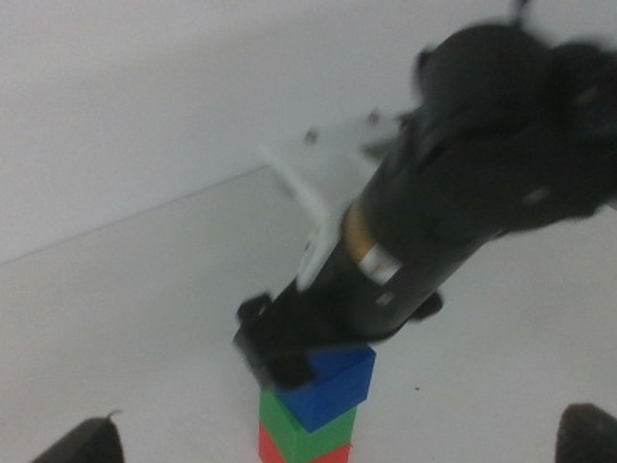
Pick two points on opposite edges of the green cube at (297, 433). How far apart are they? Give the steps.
True size ≈ 5.9 cm
Edges: (266, 427), (347, 443)
Size in pixels = √((347 - 266)² + (443 - 427)²) = 83 px
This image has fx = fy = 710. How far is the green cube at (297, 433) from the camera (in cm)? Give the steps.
Distance from the camera = focal length × true size / size in pixels = 710 × 5.9 / 83 = 50.5 cm
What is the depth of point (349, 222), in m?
0.31
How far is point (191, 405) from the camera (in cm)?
58.7
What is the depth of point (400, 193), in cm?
26.0
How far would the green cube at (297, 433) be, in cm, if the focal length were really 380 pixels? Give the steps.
Distance from the camera = focal length × true size / size in pixels = 380 × 5.9 / 83 = 27.0 cm
